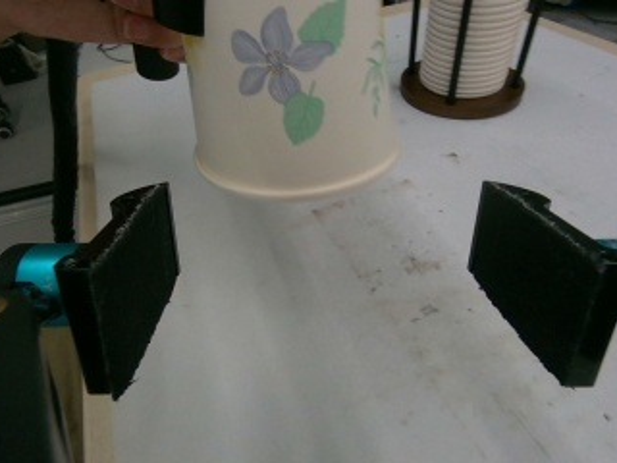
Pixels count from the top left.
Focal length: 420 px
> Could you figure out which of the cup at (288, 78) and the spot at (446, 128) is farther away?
spot at (446, 128)
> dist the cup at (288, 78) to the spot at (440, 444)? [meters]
0.155
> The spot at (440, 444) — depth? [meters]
0.174
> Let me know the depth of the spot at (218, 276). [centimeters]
24.4
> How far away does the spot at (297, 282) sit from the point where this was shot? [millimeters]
238
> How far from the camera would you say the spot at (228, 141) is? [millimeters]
126
